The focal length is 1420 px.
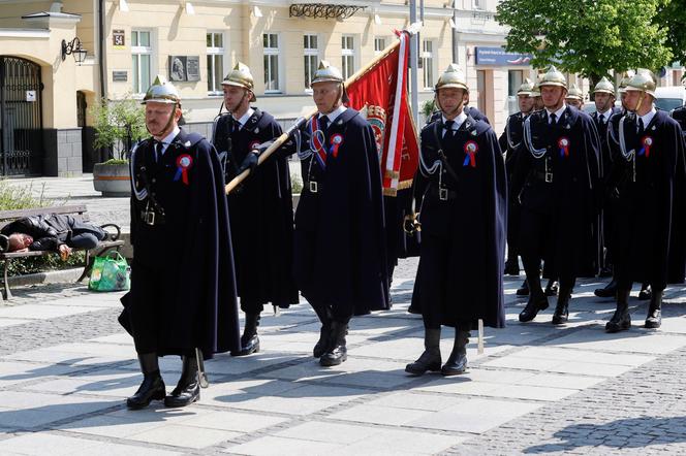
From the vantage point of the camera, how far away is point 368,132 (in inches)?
374

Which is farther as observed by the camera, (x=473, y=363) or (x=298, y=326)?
(x=298, y=326)

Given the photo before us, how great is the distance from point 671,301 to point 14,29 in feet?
74.1

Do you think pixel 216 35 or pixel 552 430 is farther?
pixel 216 35

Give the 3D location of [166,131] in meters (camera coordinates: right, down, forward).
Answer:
(-1.02, -0.56, 8.24)

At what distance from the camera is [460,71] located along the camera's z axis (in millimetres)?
9320

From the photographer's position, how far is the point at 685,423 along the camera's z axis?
7570 mm

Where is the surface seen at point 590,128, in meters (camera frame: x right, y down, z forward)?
(2.00, -0.81, 11.48)

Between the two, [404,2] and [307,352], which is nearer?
[307,352]

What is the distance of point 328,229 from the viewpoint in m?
9.43

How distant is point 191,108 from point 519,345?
2609 cm

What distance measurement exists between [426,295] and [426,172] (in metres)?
0.82

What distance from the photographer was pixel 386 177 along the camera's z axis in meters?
11.1

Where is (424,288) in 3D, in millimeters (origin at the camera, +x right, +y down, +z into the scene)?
(527, 392, 9211)

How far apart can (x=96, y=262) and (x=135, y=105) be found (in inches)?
623

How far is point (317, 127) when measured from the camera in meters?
9.53

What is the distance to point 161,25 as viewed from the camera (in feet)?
115

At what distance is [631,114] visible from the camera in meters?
11.2

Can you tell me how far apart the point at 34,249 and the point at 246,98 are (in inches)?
178

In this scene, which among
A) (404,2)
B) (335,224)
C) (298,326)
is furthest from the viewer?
(404,2)

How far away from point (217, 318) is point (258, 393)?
2.03 ft

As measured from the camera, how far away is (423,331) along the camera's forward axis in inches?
431

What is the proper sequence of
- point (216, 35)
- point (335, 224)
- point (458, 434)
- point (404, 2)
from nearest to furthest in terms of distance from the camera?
point (458, 434) < point (335, 224) < point (216, 35) < point (404, 2)
